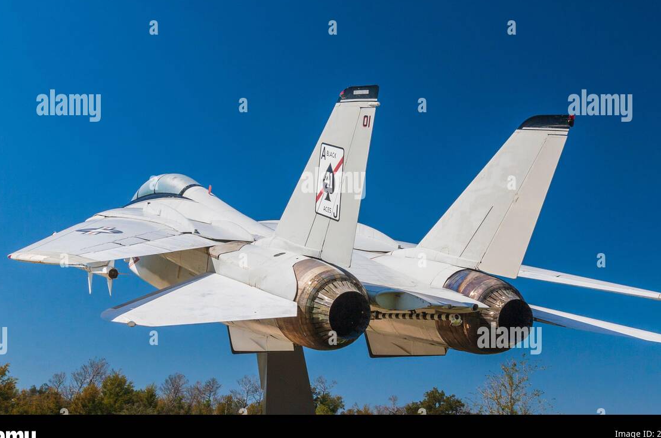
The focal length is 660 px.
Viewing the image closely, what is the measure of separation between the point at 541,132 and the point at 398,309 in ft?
10.9

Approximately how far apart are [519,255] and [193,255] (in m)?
4.87

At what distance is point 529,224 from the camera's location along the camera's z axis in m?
9.32

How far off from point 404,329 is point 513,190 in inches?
103

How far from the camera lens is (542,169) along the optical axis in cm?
929

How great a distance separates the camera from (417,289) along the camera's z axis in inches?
344

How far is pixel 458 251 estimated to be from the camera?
31.7 ft

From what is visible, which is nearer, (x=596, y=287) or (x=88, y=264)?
(x=88, y=264)

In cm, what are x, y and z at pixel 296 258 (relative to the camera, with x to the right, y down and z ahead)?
(-42, 49, 827)

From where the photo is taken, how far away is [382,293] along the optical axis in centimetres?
852

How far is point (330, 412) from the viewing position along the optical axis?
2518 cm

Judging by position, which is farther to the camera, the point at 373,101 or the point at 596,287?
the point at 596,287

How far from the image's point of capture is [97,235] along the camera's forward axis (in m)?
9.71

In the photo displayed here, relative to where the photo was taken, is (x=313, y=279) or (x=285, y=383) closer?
(x=313, y=279)

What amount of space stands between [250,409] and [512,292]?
18376 millimetres

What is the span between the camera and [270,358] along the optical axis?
1111 centimetres

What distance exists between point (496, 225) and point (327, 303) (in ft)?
10.5

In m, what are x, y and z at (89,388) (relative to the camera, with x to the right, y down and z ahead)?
(-8.27, 5.81, 22.73)

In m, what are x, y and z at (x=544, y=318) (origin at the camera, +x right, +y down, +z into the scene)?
(3.08, 1.43, 9.53)

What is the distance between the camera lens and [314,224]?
8.52m

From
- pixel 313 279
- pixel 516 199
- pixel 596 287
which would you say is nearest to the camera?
pixel 313 279

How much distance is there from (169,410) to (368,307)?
1944cm

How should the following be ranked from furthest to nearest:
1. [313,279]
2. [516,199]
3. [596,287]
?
1. [596,287]
2. [516,199]
3. [313,279]
